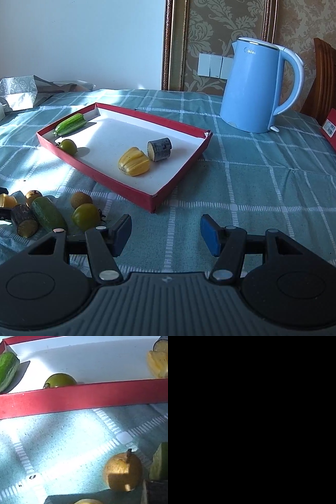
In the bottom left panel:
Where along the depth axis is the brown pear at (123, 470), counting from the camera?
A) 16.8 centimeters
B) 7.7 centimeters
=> A)
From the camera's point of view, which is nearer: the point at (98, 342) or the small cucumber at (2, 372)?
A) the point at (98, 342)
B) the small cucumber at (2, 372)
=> B)
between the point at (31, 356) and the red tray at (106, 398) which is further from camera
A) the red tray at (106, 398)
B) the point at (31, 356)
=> B)
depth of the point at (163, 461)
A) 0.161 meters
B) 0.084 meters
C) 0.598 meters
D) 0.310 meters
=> A)
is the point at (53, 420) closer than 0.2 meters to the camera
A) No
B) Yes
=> A)
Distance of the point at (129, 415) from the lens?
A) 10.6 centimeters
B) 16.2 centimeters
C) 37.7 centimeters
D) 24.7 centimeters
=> D)
